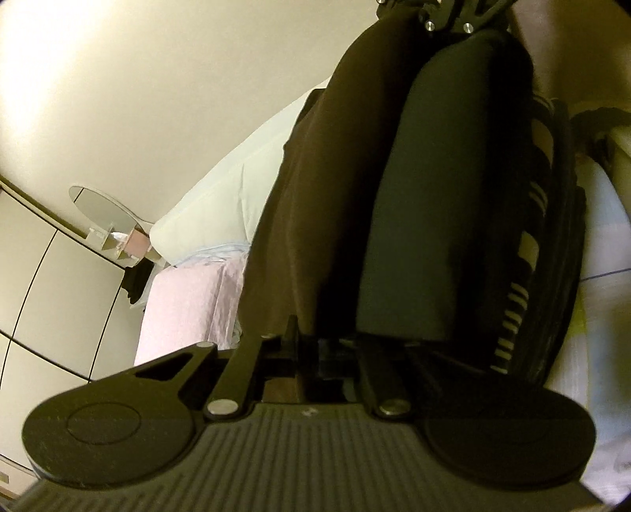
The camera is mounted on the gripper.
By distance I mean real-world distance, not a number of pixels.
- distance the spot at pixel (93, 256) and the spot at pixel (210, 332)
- 151.0cm
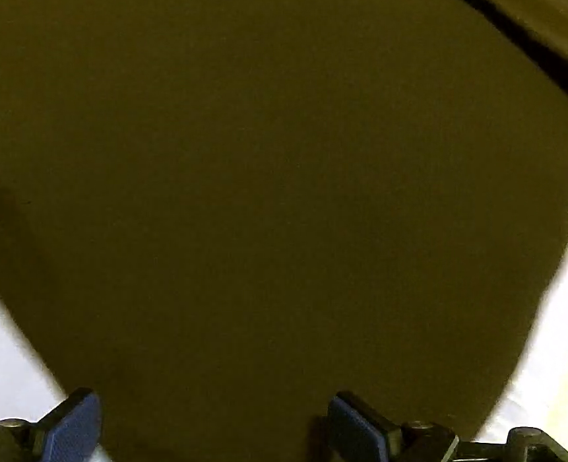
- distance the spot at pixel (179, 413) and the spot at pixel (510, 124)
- 22.6cm
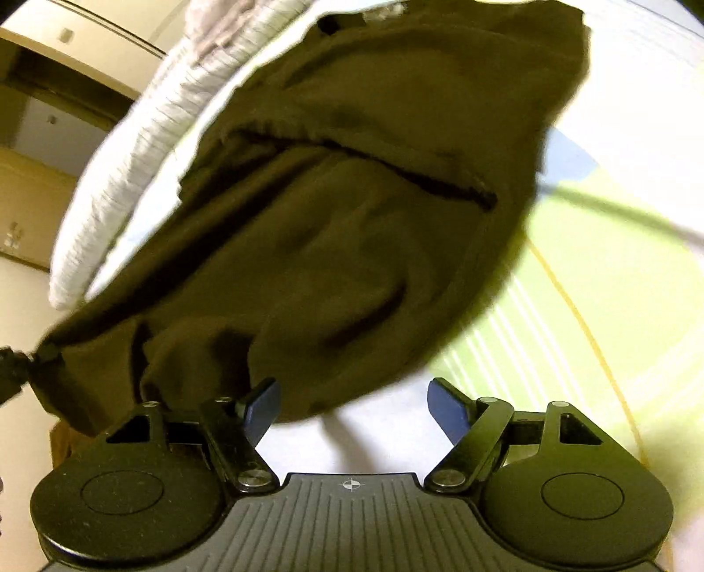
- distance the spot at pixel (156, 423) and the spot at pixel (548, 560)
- 8.7cm
